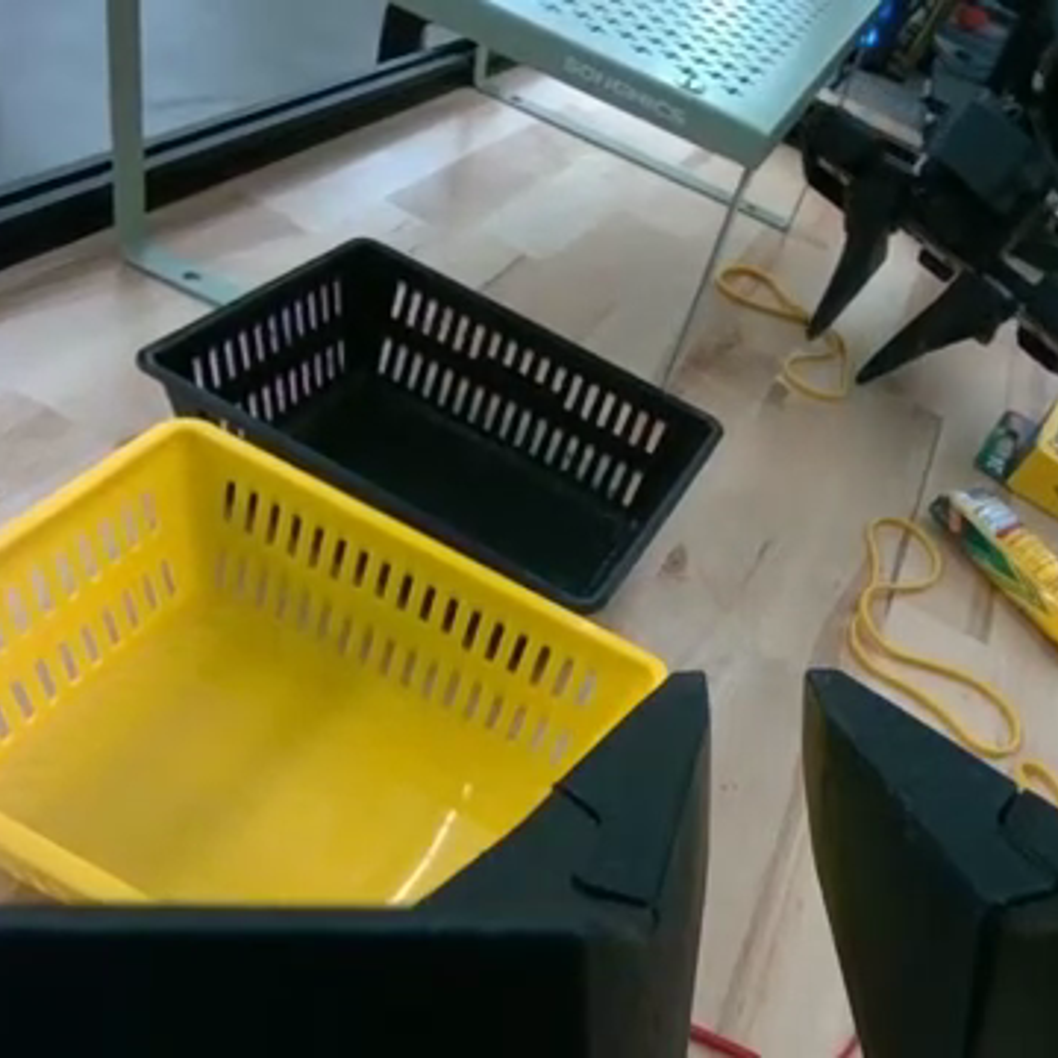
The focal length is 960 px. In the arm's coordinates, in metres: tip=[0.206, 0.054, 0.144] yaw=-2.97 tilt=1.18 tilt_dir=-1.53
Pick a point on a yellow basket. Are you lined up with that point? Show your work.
Yellow basket: at (213, 695)
Where the gripper would land if lowered vertically: below the image
Offset right in the image ≈ -0.096 m
Offset up in the image ≈ 0.092 m
Image right, in the arm's axes = (cos(yaw), sin(yaw)) = (cos(-2.97), sin(-2.97)) = (-0.985, -0.171)
Image up, in the arm's axes = (-sin(yaw), cos(yaw)) = (0.171, -0.985)
Move = offset right · image right + offset up · image up = -0.096 · (-0.985, -0.171) + 0.092 · (0.171, -0.985) = (0.110, -0.074) m
Goal = tip + move = (0.206, 0.054) + (0.110, -0.074) = (0.316, -0.020) m
Length of the move = √(0.110² + (-0.074)²) = 0.133 m
Lined up (within 0.02 m)? 0.133 ≥ 0.02, so no
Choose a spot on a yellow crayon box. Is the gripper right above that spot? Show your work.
Yellow crayon box: at (1009, 553)
Where the gripper would land if lowered vertically: below the image
Offset right in the image ≈ 0.184 m
Offset up in the image ≈ 0.224 m
Image right, in the arm's axes = (cos(yaw), sin(yaw)) = (cos(-2.97), sin(-2.97)) = (-0.985, -0.171)
Image up, in the arm's axes = (-sin(yaw), cos(yaw)) = (0.171, -0.985)
Move = offset right · image right + offset up · image up = 0.184 · (-0.985, -0.171) + 0.224 · (0.171, -0.985) = (-0.143, -0.252) m
Goal = tip + move = (0.206, 0.054) + (-0.143, -0.252) = (0.063, -0.198) m
Length of the move = √((-0.143)² + (-0.252)²) = 0.290 m
Lined up (within 0.02 m)? 0.290 ≥ 0.02, so no
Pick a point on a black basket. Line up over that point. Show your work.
Black basket: at (368, 368)
Where the gripper would land if lowered vertically: below the image
Offset right in the image ≈ -0.088 m
Offset up in the image ≈ 0.240 m
Image right, in the arm's axes = (cos(yaw), sin(yaw)) = (cos(-2.97), sin(-2.97)) = (-0.985, -0.171)
Image up, in the arm's axes = (-sin(yaw), cos(yaw)) = (0.171, -0.985)
Move = offset right · image right + offset up · image up = -0.088 · (-0.985, -0.171) + 0.240 · (0.171, -0.985) = (0.128, -0.221) m
Goal = tip + move = (0.206, 0.054) + (0.128, -0.221) = (0.334, -0.167) m
Length of the move = √(0.128² + (-0.221)²) = 0.255 m
Lined up before the move (within 0.02 m)? 0.255 ≥ 0.02, so no
